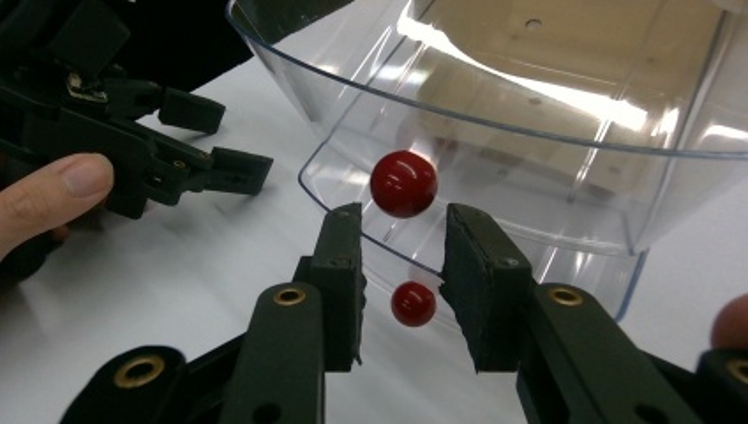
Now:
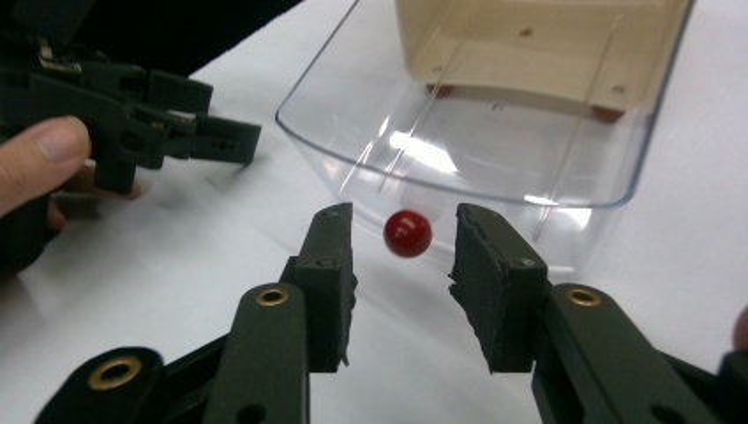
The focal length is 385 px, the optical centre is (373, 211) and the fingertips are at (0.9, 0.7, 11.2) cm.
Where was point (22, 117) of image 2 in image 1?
[47, 147]
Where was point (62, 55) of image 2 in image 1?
[88, 82]
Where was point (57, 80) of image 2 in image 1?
[86, 116]
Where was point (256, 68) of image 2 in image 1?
[267, 86]
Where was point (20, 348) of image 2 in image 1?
[20, 364]
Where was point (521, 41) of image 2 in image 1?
[530, 107]
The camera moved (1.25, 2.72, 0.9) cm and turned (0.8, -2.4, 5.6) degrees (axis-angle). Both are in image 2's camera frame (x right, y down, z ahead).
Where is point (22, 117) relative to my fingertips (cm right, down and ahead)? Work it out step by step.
Same point in image 1: (47, 147)
Lens distortion: small
Without the rotation = (47, 147) rotated by (-0.8, 2.4, -5.6) degrees = (70, 185)
Shift in y = 185 - 117 = 68 px
Pixels from centre = 185 - 211 = -26 px
Depth = (focal length × move down - pixels from centre × move ahead) / shift = (385 × 2.72 - (-26) × 0.9) / 68 = (1047.2 - (-23.4)) / 68 = 1070.6 / 68 = 15.7 cm
Right of the camera ≈ -14.5 cm
Down from the camera ≈ -3.9 cm
Offset = (right, down, depth) - fingertips = (-14.5, -3.9, 15.7) - (0.9, 0.7, 11.2) = (-15.4, -4.6, 4.5) cm
Would closing now pinch that exact spot? no
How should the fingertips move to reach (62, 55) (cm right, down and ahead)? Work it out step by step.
Same point in image 1: (88, 82)
Lens distortion: small
Without the rotation = (88, 82) rotated by (-0.8, 2.4, -5.6) degrees = (103, 118)
Shift in y = 118 - 55 = 63 px
Pixels from centre = 118 - 211 = -93 px
Depth = (focal length × move down - pixels from centre × move ahead) / shift = (385 × 2.72 - (-93) × 0.9) / 63 = (1047.2 - (-83.7)) / 63 = 1130.9 / 63 = 18.0 cm
Right of the camera = (x - centre x) × depth / focal length = (62 - 373) × 18.0 / 385 = -14.5 cm
Down from the camera = (y - centre y) × depth / focal length = (55 - 211) × 18.0 / 385 = -7.3 cm
Offset = (right, down, depth) - fingertips = (-14.5, -7.3, 18.0) - (0.9, 0.7, 11.2) = (-15.4, -8.0, 6.8) cm
Would closing now pinch that exact spot? no
